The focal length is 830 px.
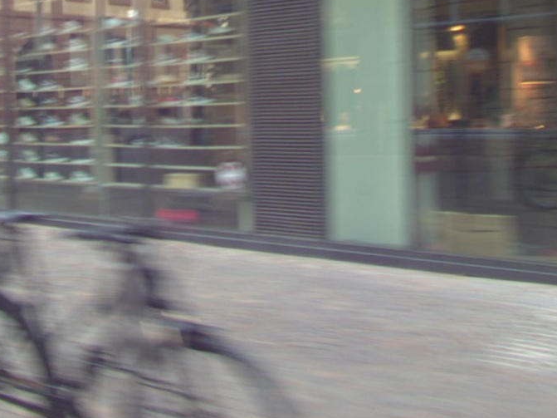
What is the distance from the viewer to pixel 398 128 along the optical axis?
7113mm

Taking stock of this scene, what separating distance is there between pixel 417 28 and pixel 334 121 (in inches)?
40.1

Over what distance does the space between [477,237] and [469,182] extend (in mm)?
432

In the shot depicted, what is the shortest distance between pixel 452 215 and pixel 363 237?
1.00 m

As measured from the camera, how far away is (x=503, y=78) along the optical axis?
13.3 metres

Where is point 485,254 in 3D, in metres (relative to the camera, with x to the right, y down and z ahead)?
(1.50, 0.31, 6.70)

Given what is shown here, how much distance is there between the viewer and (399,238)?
7.27 meters

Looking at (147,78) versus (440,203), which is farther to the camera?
(147,78)

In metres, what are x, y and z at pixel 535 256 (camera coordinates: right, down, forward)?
(1.83, 0.31, 6.61)

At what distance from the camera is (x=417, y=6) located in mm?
6569

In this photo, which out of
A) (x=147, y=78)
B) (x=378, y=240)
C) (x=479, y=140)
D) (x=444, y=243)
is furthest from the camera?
(x=147, y=78)

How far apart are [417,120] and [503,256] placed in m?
1.14

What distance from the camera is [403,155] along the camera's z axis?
7.17 meters

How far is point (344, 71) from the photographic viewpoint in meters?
7.27

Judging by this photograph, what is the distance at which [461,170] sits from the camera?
21.3 feet

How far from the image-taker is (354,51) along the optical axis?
23.7 feet

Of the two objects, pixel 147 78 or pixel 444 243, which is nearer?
pixel 444 243

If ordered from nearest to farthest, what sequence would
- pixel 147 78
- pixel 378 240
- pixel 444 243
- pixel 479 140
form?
pixel 479 140 < pixel 444 243 < pixel 378 240 < pixel 147 78

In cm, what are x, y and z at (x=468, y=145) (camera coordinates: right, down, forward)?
(137, -47, 651)

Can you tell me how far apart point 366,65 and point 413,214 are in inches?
50.2

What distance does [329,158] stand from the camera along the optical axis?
7.10 meters

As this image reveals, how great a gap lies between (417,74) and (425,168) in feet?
2.34
